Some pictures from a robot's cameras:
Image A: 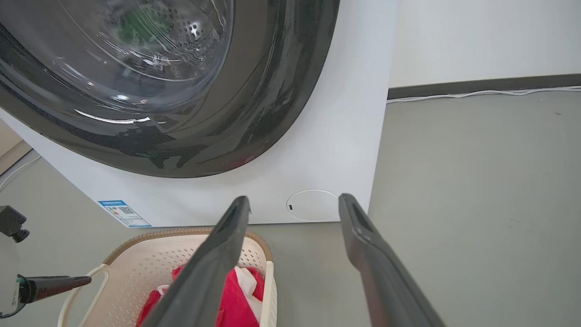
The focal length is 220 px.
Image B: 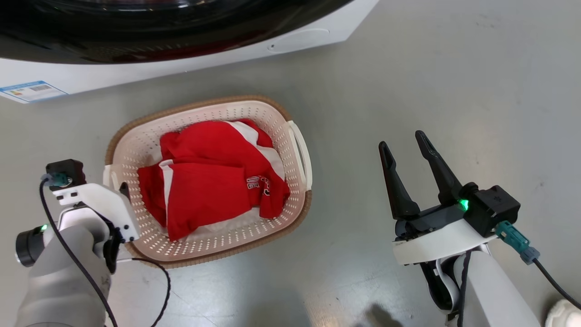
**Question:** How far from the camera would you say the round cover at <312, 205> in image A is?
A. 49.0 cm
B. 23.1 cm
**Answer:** A.

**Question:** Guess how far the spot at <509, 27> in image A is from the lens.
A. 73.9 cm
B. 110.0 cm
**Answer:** A.

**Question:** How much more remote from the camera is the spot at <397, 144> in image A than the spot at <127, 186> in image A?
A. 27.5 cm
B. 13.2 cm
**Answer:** A.

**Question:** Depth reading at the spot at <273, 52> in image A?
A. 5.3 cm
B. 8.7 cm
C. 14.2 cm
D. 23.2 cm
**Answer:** D.

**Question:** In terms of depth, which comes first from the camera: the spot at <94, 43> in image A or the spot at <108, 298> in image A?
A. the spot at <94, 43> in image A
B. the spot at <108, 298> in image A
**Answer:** A.

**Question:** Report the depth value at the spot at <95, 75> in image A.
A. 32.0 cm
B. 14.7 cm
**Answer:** A.

